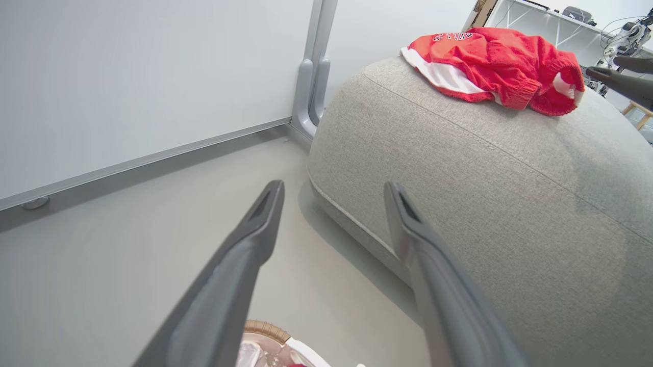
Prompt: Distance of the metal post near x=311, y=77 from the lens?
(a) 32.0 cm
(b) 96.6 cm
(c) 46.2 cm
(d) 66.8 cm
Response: d

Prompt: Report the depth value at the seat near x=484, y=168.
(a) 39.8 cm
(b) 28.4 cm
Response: b

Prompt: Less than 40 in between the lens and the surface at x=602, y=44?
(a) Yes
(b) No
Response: b

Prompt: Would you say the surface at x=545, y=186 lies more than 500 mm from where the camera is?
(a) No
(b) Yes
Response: a

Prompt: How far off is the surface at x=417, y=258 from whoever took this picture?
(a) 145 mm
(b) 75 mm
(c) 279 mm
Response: b

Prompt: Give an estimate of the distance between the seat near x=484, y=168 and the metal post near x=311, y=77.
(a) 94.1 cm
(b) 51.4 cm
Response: b

